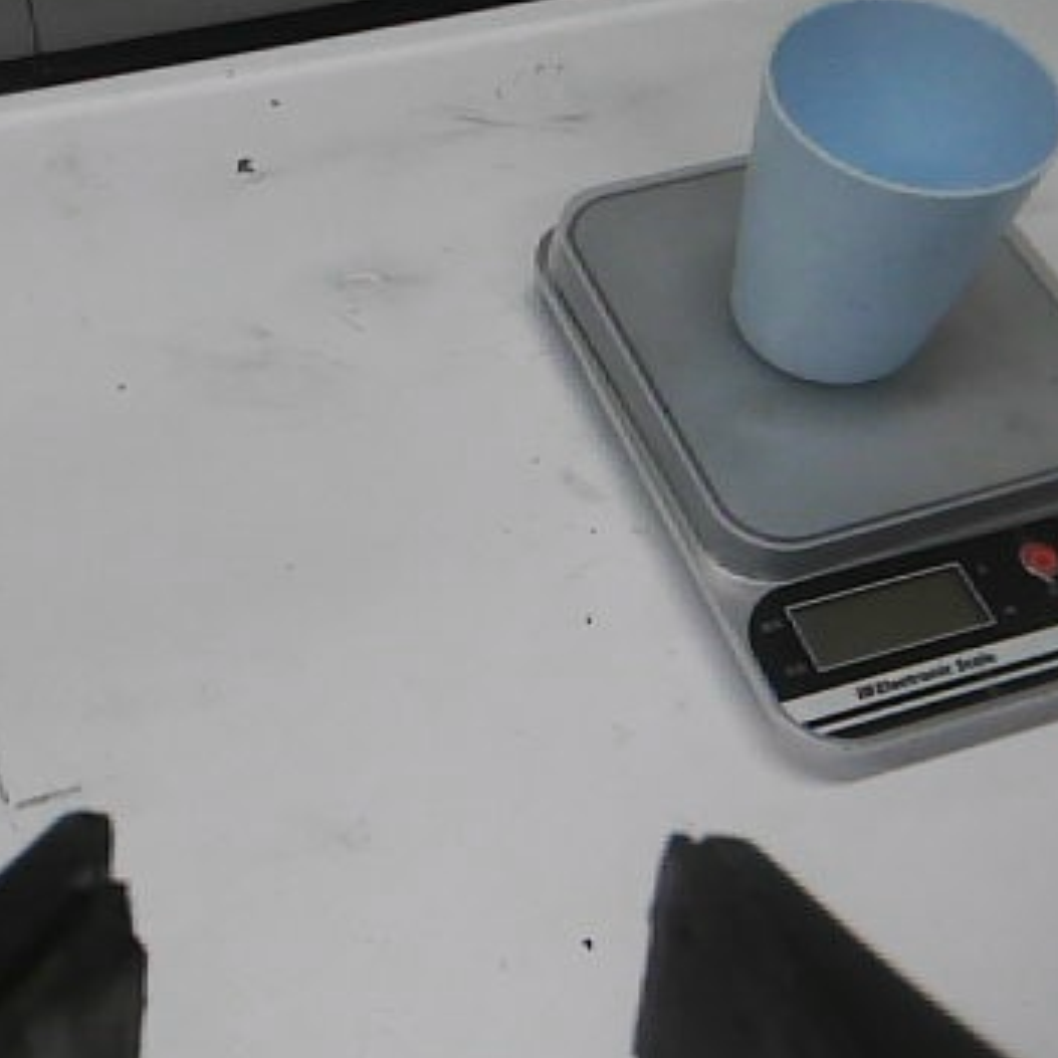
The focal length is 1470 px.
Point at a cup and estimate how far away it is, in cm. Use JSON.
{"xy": [911, 125], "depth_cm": 41.2}
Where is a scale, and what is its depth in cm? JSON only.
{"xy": [944, 556], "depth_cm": 41.5}
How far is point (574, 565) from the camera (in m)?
0.433
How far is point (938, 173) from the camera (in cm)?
41.2
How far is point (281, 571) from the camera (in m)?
0.427
